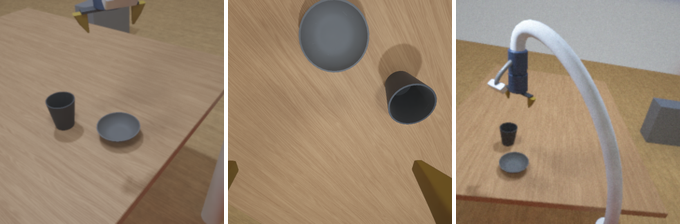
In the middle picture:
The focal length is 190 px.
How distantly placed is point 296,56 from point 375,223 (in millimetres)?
665

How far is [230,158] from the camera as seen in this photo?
52.4 cm

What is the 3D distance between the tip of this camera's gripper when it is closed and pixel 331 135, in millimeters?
377

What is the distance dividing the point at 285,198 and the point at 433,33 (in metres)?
0.623

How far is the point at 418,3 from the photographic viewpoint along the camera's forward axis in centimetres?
32.1

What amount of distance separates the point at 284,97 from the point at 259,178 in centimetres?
30.4

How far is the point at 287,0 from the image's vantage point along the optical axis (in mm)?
317

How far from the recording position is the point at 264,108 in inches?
17.12

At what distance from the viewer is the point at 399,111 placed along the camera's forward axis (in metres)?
0.368

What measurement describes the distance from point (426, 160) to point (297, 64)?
42.2cm

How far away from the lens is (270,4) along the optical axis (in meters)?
0.321

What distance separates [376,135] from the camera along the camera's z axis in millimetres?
478

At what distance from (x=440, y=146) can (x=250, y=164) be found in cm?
52.2

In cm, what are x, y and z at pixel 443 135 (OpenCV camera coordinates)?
(25.9, 5.8, 47.5)

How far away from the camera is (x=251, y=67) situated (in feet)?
1.252

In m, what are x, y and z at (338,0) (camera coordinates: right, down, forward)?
(-0.002, -0.172, 0.291)

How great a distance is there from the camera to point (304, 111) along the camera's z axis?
438 millimetres

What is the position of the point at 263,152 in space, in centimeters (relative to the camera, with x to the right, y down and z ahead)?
(-21.0, 11.1, 51.1)
